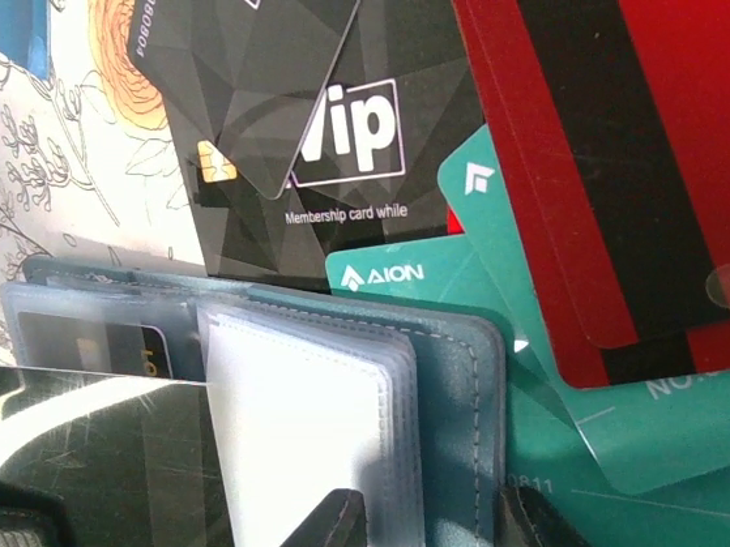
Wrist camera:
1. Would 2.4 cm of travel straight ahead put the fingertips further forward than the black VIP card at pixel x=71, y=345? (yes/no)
No
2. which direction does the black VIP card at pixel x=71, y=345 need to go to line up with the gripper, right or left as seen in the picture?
Right
